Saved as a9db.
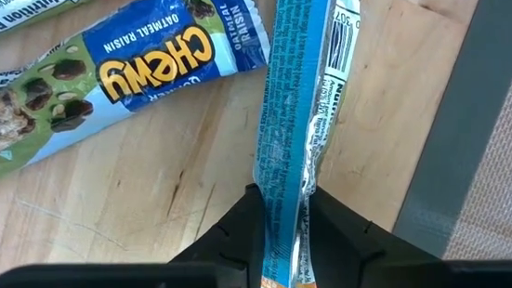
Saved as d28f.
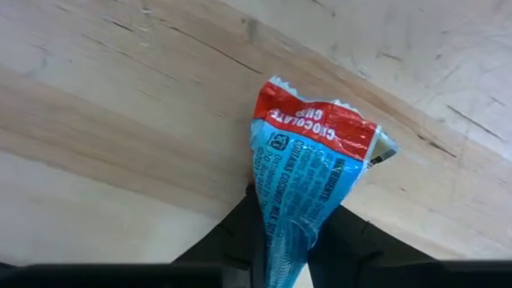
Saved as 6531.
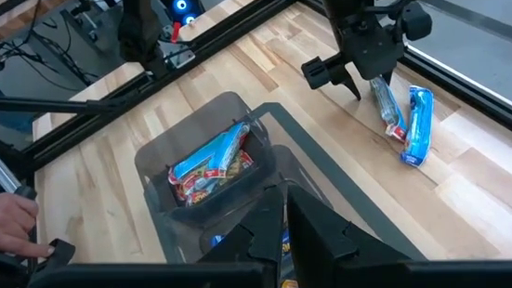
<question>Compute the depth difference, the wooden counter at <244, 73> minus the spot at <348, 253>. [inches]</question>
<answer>22.8</answer>
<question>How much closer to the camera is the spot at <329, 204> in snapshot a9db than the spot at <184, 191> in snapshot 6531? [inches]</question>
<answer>15.6</answer>
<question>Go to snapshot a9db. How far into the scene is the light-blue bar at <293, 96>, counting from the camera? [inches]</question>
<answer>3.5</answer>
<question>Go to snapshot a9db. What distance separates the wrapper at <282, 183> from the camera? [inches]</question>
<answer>3.7</answer>
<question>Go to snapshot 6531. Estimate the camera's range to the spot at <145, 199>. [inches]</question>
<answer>21.0</answer>
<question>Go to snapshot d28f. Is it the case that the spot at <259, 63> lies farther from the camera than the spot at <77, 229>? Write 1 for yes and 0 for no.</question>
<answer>0</answer>
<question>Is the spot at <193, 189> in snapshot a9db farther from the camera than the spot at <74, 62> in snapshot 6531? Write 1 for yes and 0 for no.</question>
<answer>0</answer>
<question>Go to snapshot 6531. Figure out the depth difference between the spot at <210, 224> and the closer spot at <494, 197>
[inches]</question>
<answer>3.8</answer>
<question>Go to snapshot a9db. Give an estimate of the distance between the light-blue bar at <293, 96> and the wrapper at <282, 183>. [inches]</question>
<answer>1.1</answer>
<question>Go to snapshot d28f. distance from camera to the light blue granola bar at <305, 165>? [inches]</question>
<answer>2.9</answer>
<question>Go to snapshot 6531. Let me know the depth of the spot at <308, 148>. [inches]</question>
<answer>19.2</answer>
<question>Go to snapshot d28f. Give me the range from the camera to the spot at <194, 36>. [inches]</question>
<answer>3.3</answer>
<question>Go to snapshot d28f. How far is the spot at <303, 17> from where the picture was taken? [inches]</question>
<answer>3.1</answer>
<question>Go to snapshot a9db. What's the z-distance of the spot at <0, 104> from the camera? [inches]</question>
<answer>3.3</answer>
